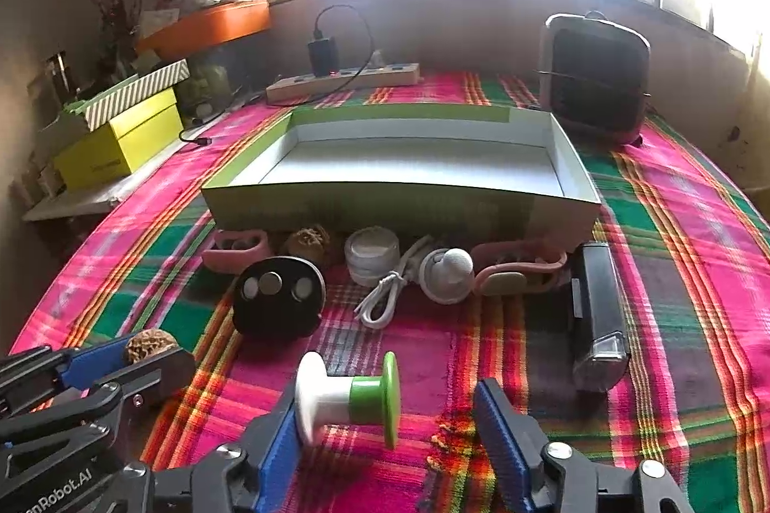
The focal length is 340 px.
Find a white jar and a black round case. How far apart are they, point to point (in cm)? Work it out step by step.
White jar: pixel (373, 255), depth ≈ 15.9 cm
Black round case: pixel (279, 297), depth ≈ 14.6 cm
Offset across the image ≈ 4.6 cm
Depth offset = 15.9 - 14.6 = 1.3 cm
Straight-line distance = √(offset across the image² + depth offset²) = √(4.6² + 1.3²) = 4.8 cm
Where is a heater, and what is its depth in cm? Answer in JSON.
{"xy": [593, 78], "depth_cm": 23.3}
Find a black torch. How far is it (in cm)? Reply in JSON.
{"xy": [596, 315], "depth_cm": 11.4}
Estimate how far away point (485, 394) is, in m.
0.10
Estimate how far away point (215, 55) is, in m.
0.45
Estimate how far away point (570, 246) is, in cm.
16.6
